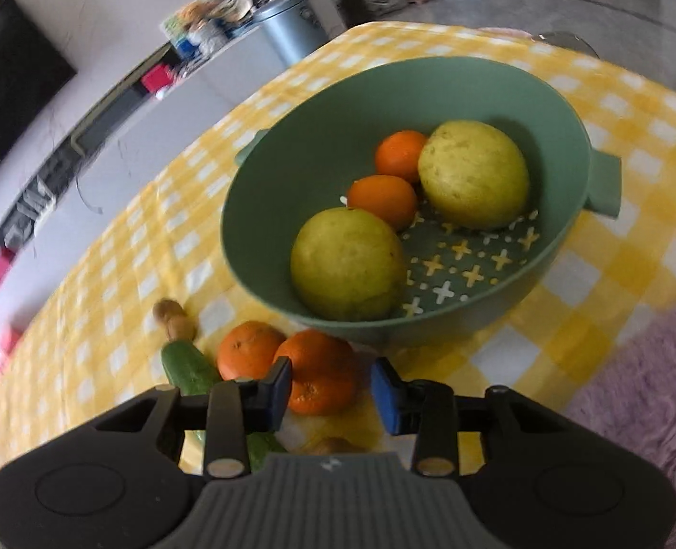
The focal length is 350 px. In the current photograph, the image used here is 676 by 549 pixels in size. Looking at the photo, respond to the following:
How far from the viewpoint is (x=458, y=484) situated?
51 millimetres

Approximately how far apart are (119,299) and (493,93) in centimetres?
41.0

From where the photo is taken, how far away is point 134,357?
28.9 cm

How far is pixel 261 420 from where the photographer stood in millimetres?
94

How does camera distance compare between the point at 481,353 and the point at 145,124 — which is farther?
the point at 145,124

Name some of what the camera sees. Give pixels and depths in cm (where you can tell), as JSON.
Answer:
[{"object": "green colander bowl", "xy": [328, 150], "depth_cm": 24.9}, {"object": "shaggy pink fabric", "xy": [647, 412]}]

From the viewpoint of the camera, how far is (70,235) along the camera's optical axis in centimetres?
138.8

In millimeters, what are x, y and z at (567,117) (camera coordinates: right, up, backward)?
(113, 77, -137)

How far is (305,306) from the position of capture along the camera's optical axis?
19.3cm

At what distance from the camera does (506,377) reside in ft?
0.54

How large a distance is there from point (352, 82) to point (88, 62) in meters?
1.80

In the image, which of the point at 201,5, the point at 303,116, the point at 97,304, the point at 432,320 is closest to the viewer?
the point at 432,320

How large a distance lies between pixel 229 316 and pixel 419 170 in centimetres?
17.3

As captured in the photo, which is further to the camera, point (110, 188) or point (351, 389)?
point (110, 188)

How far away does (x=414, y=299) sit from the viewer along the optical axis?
0.703 ft

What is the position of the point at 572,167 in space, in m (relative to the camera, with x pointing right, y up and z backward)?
(0.111, 0.051, -0.138)

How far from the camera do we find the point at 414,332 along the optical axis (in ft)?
0.42

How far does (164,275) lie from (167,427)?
0.30 m
